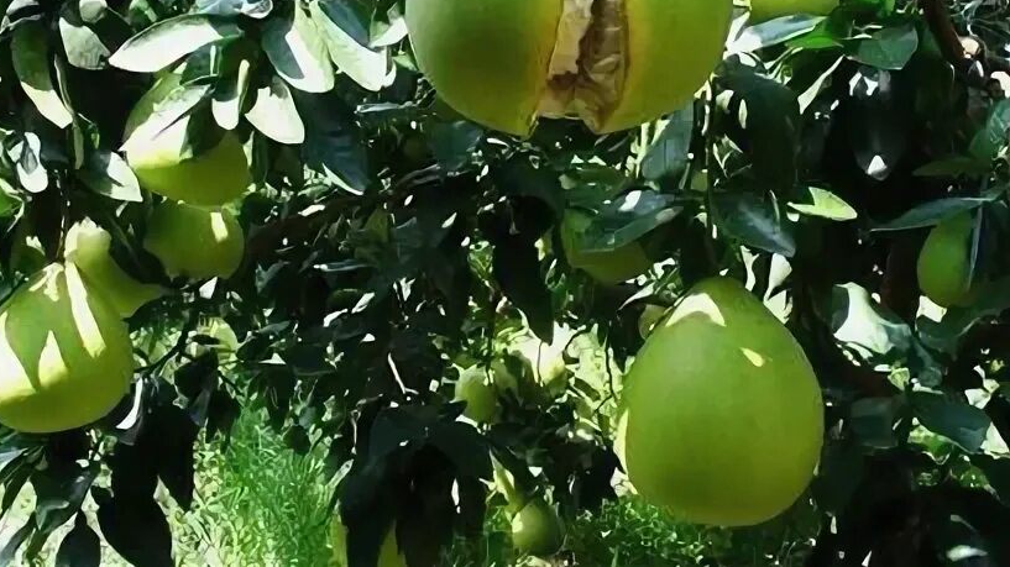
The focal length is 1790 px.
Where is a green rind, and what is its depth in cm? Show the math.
Location: (720, 411)
Edges: (717, 278), (722, 525)
Size in the image = sqrt((722 - 717)^2 + (525 - 278)^2) = 247 px
Physical size: about 15.3 cm
Depth = focal length * physical size / size in the image = 1790 * 15.3 / 247 = 110.9 cm
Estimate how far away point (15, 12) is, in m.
1.354
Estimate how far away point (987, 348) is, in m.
1.506
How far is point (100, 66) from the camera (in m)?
1.335
